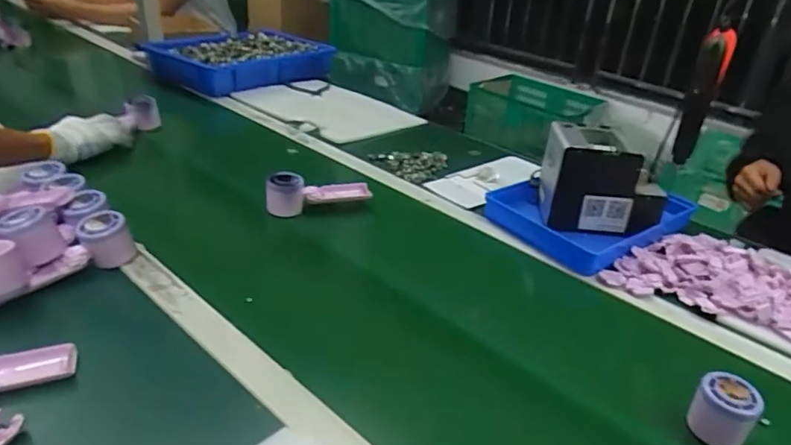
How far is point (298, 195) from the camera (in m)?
0.856
